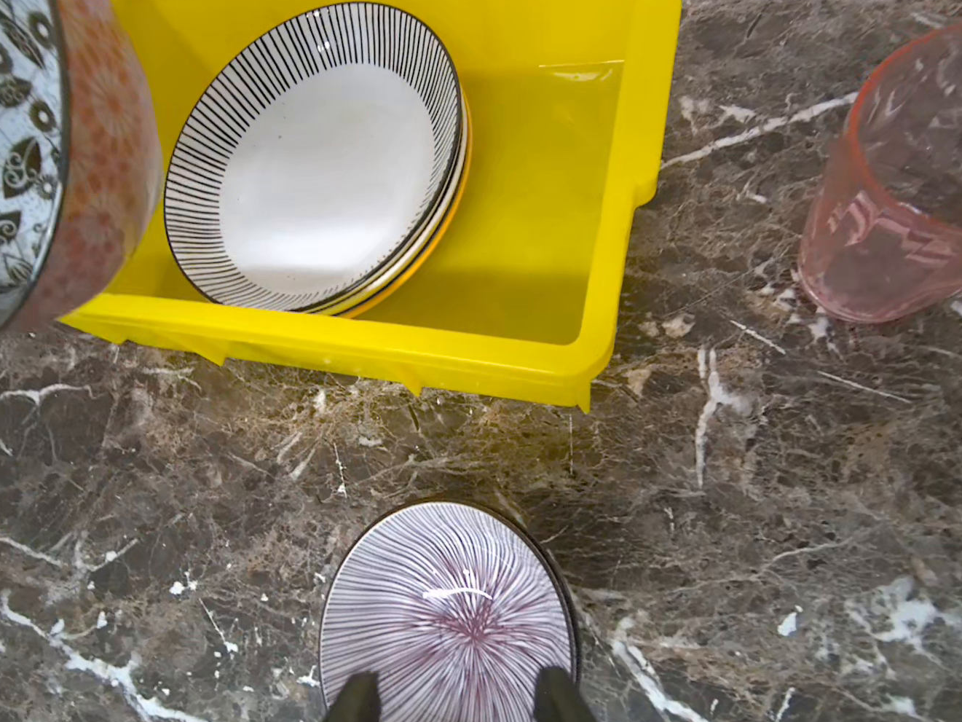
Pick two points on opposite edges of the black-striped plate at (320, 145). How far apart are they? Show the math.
Actual span ~ 20.0 cm
Opposite edges: (192, 282), (436, 37)
Span in the image = sqrt((436 - 192)**2 + (282 - 37)**2) = 346 px
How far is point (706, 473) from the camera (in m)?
0.251
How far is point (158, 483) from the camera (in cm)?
34.6
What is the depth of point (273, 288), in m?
0.305
